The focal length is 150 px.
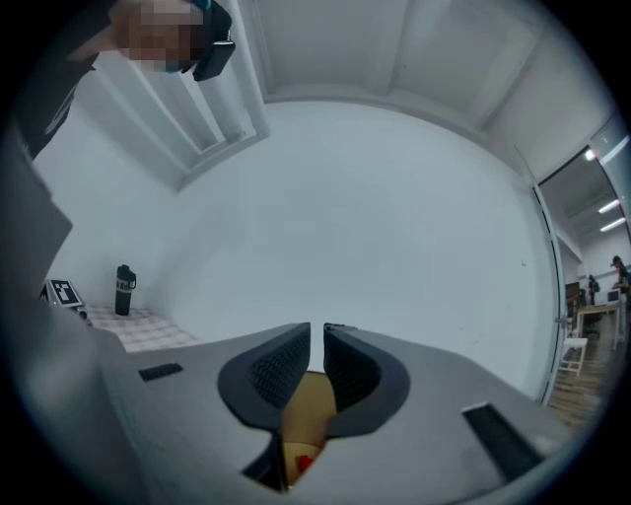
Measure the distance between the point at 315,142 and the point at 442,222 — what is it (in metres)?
0.796

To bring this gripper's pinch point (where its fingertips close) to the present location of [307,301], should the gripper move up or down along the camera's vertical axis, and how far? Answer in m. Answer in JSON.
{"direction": "down", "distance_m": 0.129}

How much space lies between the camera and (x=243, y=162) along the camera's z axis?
721mm

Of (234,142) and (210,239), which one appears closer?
(210,239)

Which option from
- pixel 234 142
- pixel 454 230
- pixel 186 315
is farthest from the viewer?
pixel 234 142

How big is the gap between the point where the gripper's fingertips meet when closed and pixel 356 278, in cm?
45.4

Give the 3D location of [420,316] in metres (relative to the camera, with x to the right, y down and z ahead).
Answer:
(0.403, 0.256, 0.483)

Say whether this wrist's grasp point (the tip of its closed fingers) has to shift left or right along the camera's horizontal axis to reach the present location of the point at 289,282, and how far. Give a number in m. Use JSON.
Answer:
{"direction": "left", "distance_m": 0.094}

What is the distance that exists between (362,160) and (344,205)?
31.5 cm

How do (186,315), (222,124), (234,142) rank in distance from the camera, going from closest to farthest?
1. (186,315)
2. (222,124)
3. (234,142)

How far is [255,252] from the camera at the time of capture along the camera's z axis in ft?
1.870

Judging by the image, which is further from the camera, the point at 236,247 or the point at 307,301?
the point at 236,247

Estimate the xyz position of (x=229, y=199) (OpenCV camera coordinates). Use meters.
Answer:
(-0.432, -0.250, 0.650)

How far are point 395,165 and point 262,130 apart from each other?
79.2 centimetres

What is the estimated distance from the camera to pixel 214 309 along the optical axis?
0.511m

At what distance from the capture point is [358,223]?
1.940 feet

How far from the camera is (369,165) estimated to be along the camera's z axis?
0.683 m

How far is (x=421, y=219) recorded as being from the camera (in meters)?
0.594

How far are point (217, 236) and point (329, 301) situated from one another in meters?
0.560

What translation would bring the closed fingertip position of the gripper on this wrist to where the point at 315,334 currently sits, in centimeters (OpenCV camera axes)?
(0.0, 24.4, 37.4)

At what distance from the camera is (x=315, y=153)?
0.711m

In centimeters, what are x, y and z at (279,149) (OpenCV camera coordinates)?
(-21.1, -57.0, 73.2)

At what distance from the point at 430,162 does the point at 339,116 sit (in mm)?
676

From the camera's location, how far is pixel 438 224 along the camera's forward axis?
0.586 metres

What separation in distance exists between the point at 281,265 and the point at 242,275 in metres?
0.166

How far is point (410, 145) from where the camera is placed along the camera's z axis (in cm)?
74.2

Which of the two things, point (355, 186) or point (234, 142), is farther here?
point (234, 142)
